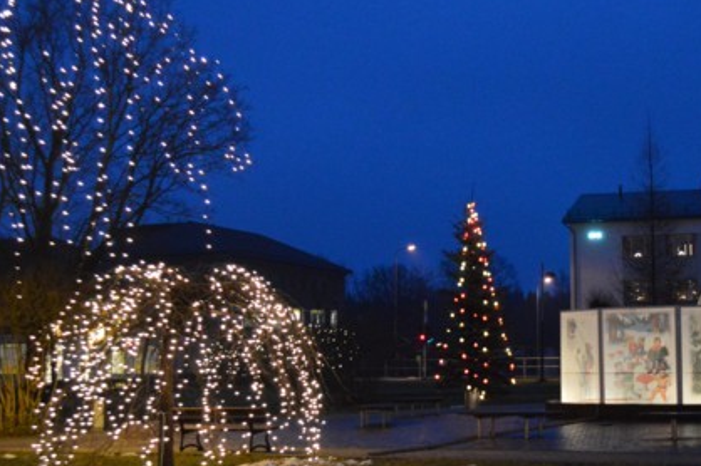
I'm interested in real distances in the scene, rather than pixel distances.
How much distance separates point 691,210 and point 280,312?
6004cm

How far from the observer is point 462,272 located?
38190 millimetres

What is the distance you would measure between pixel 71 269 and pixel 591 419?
45.5 feet

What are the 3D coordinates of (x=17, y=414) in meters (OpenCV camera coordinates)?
(-8.11, 4.47, 27.93)

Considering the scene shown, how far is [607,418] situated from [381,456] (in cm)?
889

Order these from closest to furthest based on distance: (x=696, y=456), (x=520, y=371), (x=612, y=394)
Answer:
(x=696, y=456) → (x=612, y=394) → (x=520, y=371)

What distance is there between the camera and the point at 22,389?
2811 cm

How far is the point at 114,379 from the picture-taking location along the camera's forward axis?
16265mm

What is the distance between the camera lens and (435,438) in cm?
2284

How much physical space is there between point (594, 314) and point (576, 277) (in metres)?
44.6

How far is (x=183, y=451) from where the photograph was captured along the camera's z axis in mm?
21552

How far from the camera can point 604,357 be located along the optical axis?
86.0 ft

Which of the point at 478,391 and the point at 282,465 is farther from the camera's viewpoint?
the point at 478,391

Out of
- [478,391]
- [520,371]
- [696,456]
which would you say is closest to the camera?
[696,456]

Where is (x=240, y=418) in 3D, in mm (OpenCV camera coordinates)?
(-2164, 3677, 22193)

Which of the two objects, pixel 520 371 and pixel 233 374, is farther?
pixel 520 371

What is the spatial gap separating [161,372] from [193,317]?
0.91 meters

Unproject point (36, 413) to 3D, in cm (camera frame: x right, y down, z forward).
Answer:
(-716, 414, 2607)

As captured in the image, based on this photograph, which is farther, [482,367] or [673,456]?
[482,367]

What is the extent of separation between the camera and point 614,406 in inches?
1024

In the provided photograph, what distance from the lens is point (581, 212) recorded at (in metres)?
72.3

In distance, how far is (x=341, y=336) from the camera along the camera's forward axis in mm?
37769

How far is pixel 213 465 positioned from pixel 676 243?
51.7m
